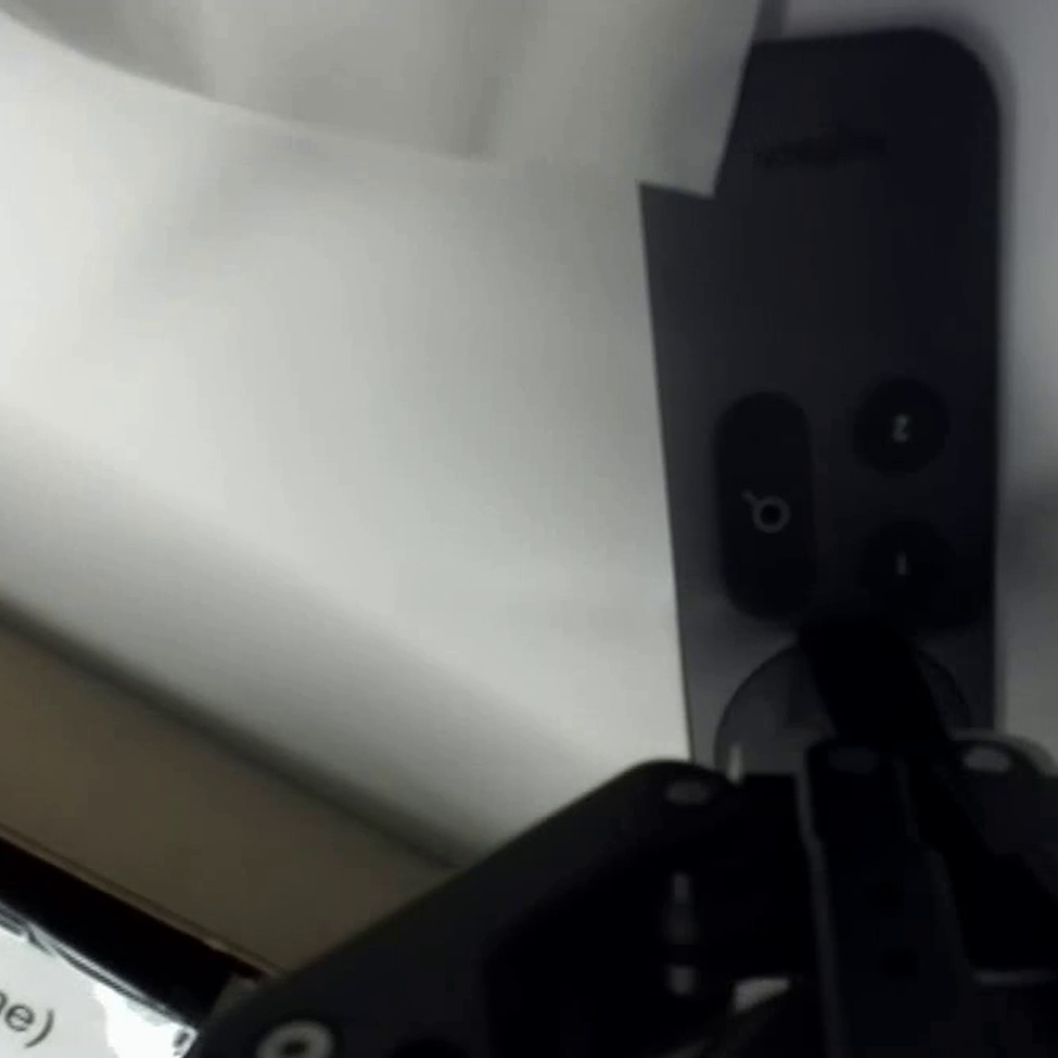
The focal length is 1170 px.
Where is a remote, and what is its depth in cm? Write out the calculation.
Position in the image: (832, 302)
Opposite edges: (659, 407), (1000, 383)
Size in the image = √((1000 − 659)² + (407 − 383)²) = 342 px
Physical size ≈ 4.6 cm
Depth = focal length × physical size ÷ size in the image = 1170 × 4.6 ÷ 342 = 15.7 cm
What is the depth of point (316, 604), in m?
0.172
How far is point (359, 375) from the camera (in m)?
0.160
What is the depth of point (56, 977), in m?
0.147
